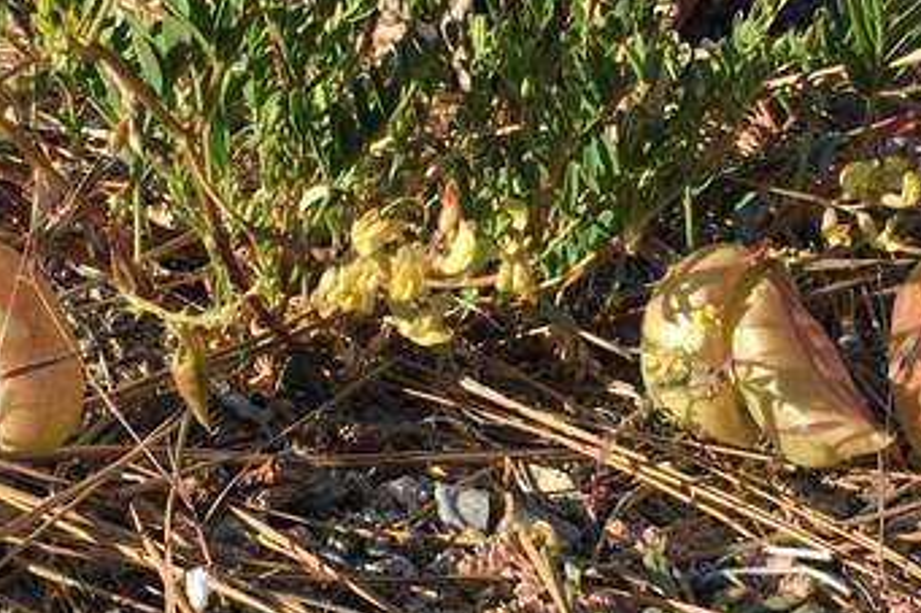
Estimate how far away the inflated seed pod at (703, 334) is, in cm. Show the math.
Opposite edges: (720, 245), (719, 442)
Real span ≈ 3.2 cm
Span in the image = √((720 - 719)² + (442 - 245)²) = 197 px
Focal length ≈ 1480 px
Depth = focal length × real span / span in the image = 1480 × 3.2 / 197 = 24.0 cm
